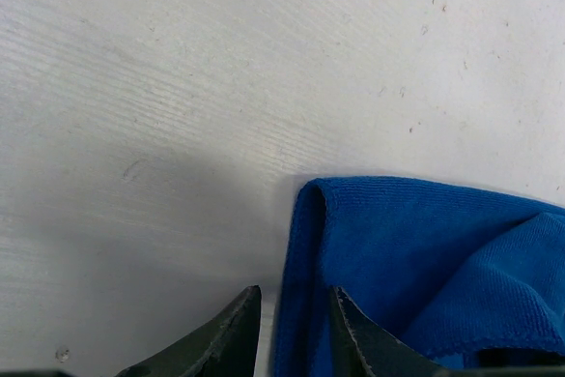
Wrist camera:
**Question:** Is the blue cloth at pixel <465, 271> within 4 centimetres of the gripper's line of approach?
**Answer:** No

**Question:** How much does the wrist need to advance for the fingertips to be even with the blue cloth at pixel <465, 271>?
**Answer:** 2.3 centimetres

